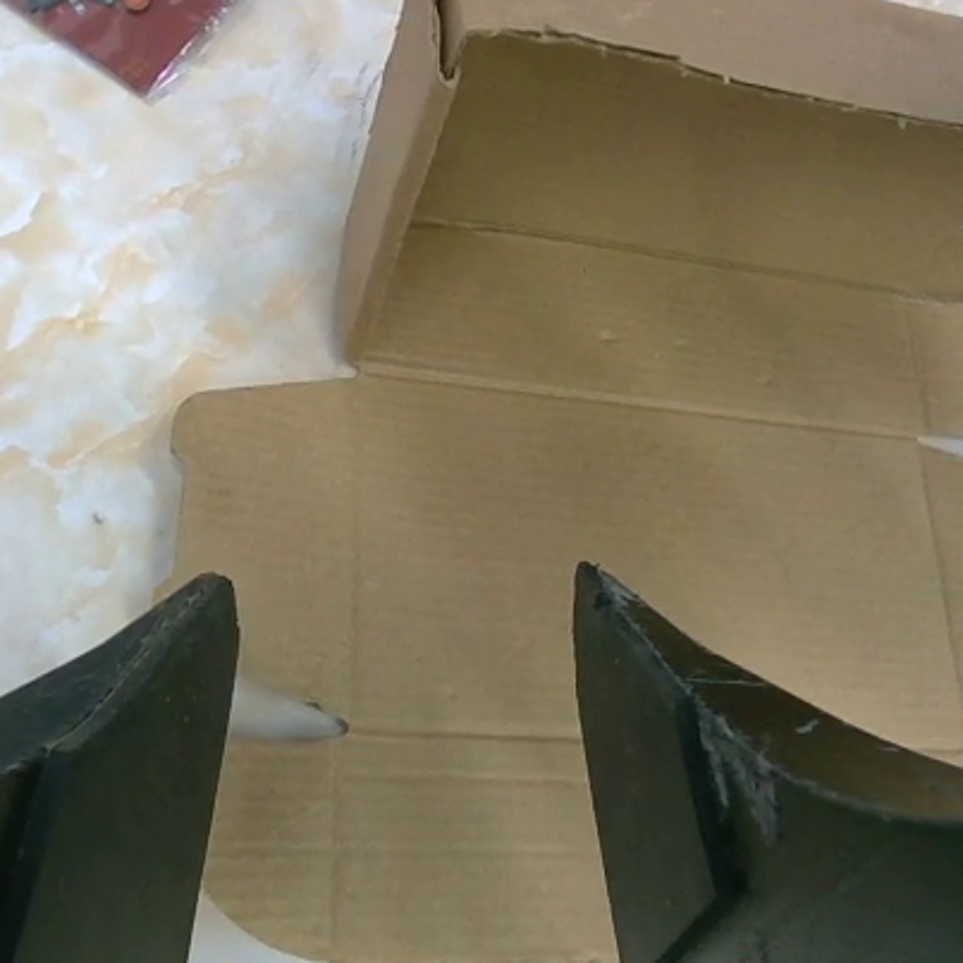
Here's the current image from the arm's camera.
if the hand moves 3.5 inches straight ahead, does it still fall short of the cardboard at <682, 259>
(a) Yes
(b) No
a
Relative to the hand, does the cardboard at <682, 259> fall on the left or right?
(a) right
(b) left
a
